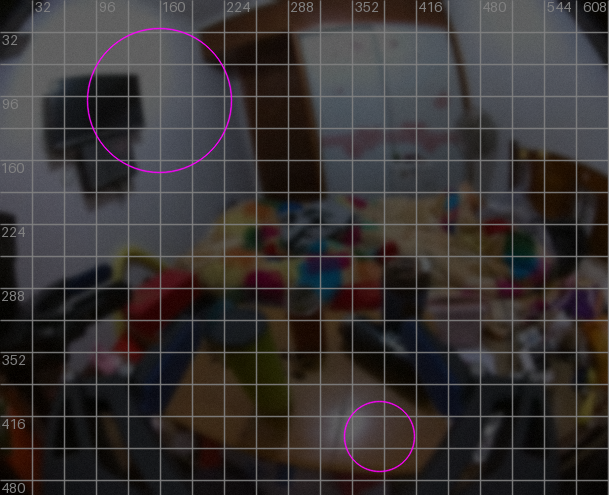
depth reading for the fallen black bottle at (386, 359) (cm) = 31.8
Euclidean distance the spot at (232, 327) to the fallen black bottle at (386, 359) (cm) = 23.1
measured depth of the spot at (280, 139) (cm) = 271.5
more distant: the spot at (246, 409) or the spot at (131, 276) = spot at (131, 276)
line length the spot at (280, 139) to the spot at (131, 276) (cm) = 227.0
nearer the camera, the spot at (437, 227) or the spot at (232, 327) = spot at (232, 327)
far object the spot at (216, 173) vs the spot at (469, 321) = spot at (216, 173)
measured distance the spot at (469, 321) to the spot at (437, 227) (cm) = 55.9
